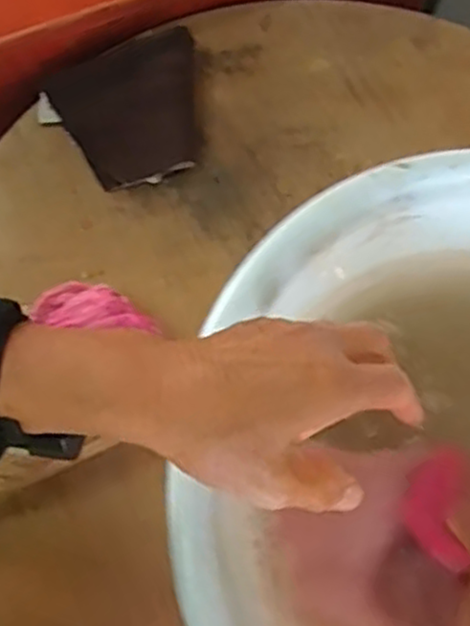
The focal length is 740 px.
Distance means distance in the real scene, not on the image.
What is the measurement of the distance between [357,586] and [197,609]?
132 mm

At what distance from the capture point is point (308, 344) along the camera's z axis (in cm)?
33.6

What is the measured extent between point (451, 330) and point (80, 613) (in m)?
0.307

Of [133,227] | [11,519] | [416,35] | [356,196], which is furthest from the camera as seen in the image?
[416,35]

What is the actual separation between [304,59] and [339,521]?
1.279 feet

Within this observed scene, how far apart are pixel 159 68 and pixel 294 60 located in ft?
0.406

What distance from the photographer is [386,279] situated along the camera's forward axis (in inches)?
20.38

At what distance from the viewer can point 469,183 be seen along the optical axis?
0.462m

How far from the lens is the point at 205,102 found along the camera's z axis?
63.7 cm

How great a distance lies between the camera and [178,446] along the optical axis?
31.0 cm

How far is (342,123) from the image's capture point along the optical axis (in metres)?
0.644

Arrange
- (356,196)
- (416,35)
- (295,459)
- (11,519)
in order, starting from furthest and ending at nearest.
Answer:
1. (416,35)
2. (11,519)
3. (356,196)
4. (295,459)

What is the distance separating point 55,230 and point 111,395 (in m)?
0.332

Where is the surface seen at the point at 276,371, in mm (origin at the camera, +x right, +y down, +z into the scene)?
(18, 24, 323)

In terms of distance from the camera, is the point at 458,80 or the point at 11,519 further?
the point at 458,80

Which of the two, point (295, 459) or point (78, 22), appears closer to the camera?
point (295, 459)

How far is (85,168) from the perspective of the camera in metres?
0.623

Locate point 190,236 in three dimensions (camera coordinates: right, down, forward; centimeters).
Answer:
(-3.6, -6.3, 59.9)

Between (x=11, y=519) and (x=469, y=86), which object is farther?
(x=469, y=86)

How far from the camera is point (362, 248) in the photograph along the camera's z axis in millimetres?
489

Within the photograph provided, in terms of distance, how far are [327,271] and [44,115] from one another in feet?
1.012

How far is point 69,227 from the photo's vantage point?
0.603 metres

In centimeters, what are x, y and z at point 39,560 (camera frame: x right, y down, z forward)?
(-13.0, 16.1, 52.4)
